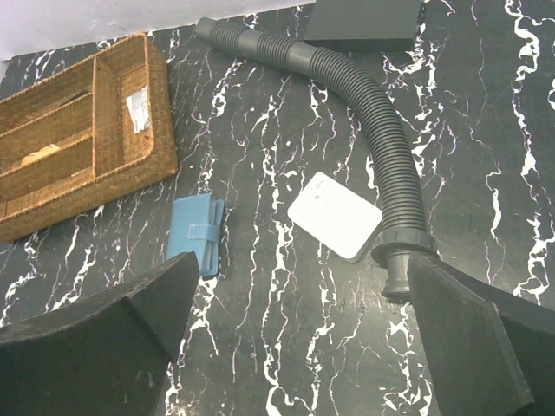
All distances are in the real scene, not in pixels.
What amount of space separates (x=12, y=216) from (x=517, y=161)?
69.6cm

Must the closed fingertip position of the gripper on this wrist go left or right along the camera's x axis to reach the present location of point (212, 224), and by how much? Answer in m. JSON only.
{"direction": "left", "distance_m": 0.093}

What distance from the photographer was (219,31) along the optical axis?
604 millimetres

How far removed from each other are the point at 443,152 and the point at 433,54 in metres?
0.150

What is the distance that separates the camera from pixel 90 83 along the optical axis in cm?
70.7

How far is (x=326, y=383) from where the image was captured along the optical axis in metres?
0.404

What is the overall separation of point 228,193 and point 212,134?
0.109 m

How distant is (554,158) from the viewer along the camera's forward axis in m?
0.392

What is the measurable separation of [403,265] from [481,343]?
0.980 feet

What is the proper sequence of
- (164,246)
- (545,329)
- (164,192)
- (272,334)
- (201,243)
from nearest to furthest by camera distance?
(545,329), (272,334), (201,243), (164,246), (164,192)

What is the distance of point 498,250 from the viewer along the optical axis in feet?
1.257

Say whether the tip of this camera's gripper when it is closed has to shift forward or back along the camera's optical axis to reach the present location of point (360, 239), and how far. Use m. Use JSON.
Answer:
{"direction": "forward", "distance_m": 0.273}

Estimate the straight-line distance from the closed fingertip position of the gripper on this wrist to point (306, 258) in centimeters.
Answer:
31.7

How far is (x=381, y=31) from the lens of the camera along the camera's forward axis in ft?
1.667

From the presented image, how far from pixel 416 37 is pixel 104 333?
555mm

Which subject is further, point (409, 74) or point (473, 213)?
point (409, 74)

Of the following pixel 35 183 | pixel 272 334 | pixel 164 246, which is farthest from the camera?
pixel 35 183

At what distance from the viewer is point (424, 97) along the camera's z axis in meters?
0.477

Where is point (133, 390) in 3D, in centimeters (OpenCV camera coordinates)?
(-3.6, 4.6, 9.7)

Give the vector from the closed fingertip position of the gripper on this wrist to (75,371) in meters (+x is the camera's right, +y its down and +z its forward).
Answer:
(-0.048, 0.011, -0.075)

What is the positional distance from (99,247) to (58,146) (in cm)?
24.0

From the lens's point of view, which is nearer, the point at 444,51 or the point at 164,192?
the point at 444,51

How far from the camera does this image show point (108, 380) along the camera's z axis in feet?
0.281

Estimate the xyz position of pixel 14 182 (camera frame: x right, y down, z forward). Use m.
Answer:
(-0.438, -0.043, 0.659)

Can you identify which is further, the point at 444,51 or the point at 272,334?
the point at 444,51

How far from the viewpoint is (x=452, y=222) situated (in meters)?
0.411

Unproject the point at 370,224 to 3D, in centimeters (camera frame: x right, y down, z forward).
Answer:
(10.7, 1.8, 42.2)
